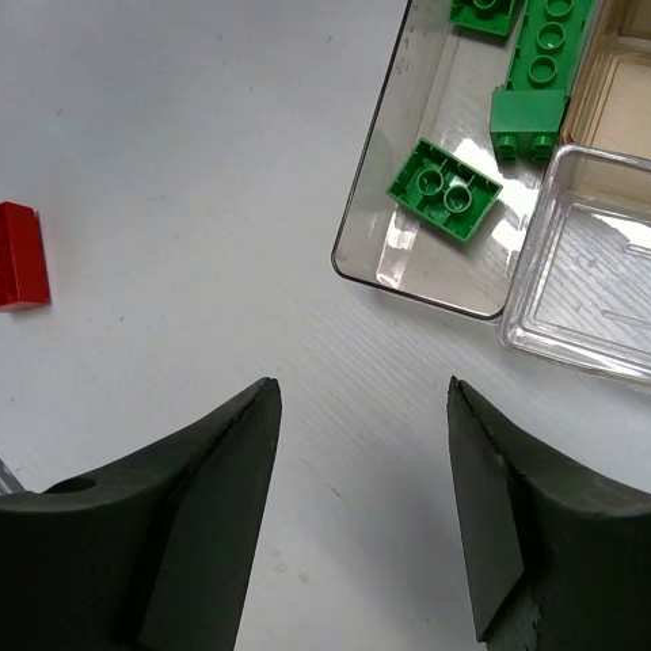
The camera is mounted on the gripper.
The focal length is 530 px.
Question: Suppose the image were accidentally flipped horizontally. Would the small green lego at (528, 109) then show up to the right or left of the red lego at (7, 233)? Format: JSON
Answer: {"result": "left"}

Question: When the small green lego at (528, 109) and the red lego at (7, 233) are slid together sideways, which edge of the red lego at (7, 233) makes contact, left or right? Format: JSON
Answer: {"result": "right"}

Question: For a loop over y counting down from height-1 in top-left-origin pixel coordinates, which is reached first, the small green lego at (528, 109) or the red lego at (7, 233)? Format: JSON
Answer: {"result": "the red lego"}

